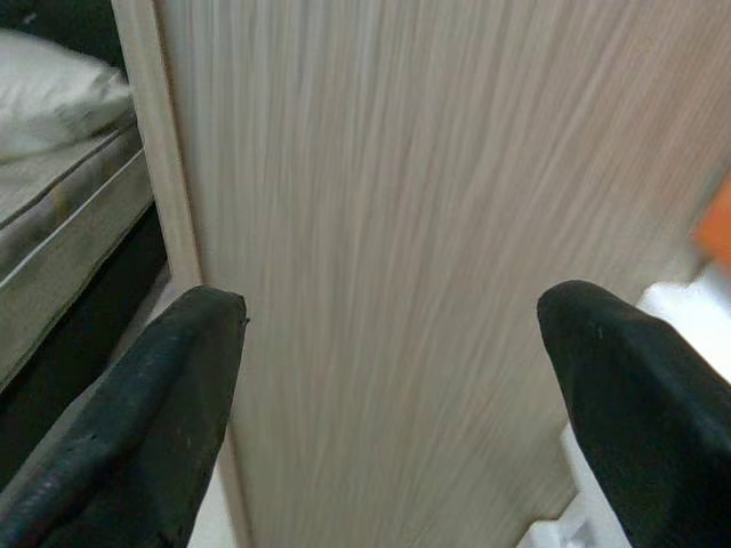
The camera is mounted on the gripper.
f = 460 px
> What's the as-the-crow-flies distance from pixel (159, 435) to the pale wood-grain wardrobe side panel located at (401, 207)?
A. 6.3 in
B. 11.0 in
A. 6.3 in
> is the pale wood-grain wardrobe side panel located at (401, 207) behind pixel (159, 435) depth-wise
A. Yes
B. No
A. Yes
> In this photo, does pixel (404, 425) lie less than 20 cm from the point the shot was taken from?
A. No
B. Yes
A. No
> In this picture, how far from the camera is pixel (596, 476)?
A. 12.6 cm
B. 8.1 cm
B. 8.1 cm
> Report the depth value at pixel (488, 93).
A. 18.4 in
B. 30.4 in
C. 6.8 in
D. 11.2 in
C. 6.8 in
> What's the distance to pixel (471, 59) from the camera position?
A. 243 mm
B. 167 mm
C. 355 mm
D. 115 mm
B. 167 mm
